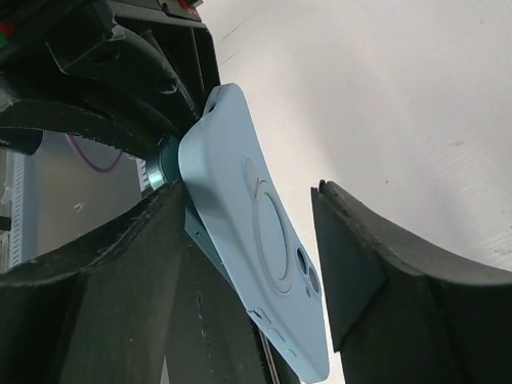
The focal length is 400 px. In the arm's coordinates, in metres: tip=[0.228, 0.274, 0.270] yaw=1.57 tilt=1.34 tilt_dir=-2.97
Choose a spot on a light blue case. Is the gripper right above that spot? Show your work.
Light blue case: pixel (223, 169)
Spot straight below the gripper: (424, 256)
Gap right in the picture ~ -0.009 m
Gap up in the picture ~ 0.007 m
Picture right, in the arm's axes = (cos(yaw), sin(yaw)) = (cos(1.57), sin(1.57)) = (0.001, 1.000)
Picture up, in the arm's axes = (-sin(yaw), cos(yaw)) = (-1.000, 0.001)
Move = gap right * picture right + gap up * picture up = -0.009 * (0.001, 1.000) + 0.007 * (-1.000, 0.001) = (-0.007, -0.009) m
Target = tip + move = (0.228, 0.274) + (-0.007, -0.009) = (0.221, 0.265) m
Distance to move = sqrt((-0.007)**2 + (-0.009)**2) = 0.011 m
Lined up (within 0.02 m)? 0.011 < 0.02, so yes
